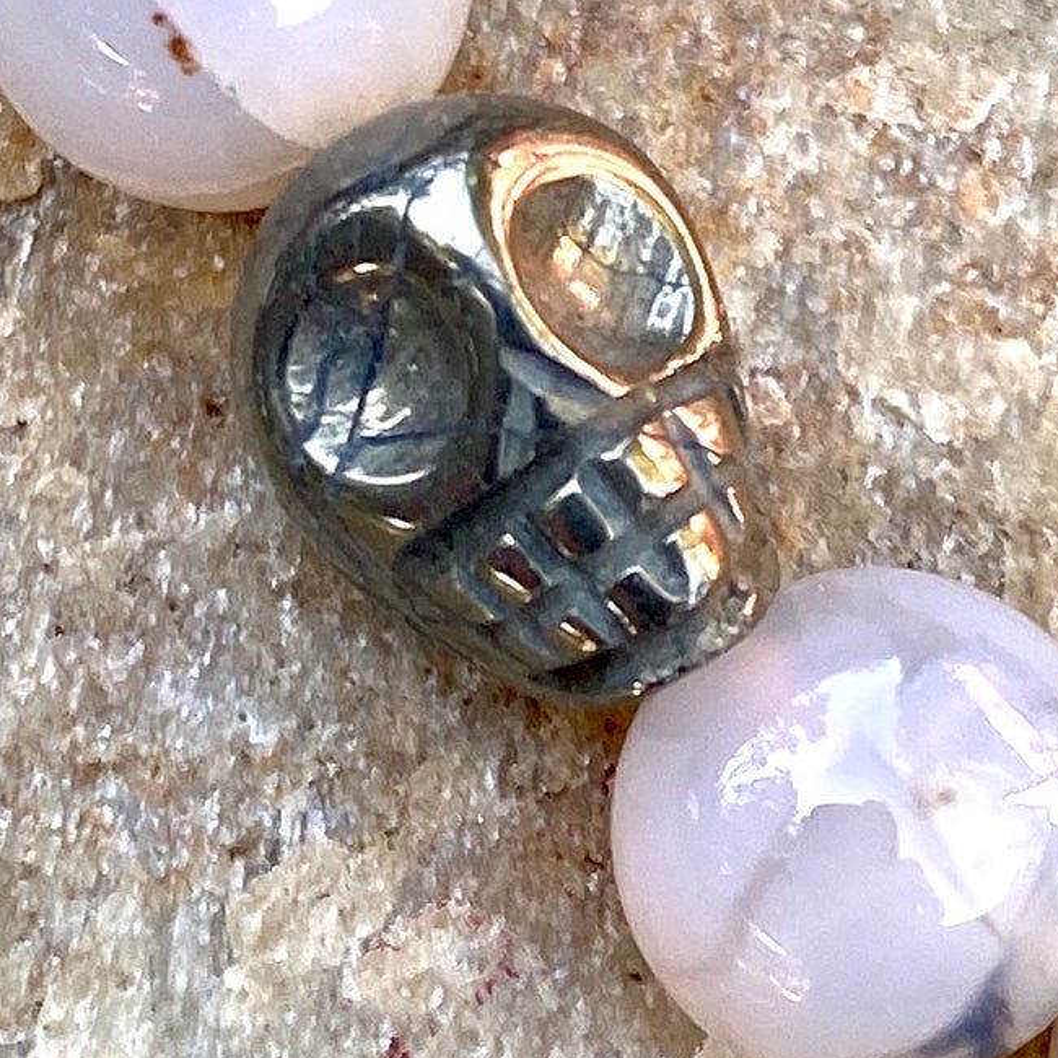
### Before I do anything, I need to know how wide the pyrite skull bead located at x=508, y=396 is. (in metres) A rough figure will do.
0.01 m.

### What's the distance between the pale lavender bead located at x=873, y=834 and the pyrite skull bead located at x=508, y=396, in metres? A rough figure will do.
0.01 m.

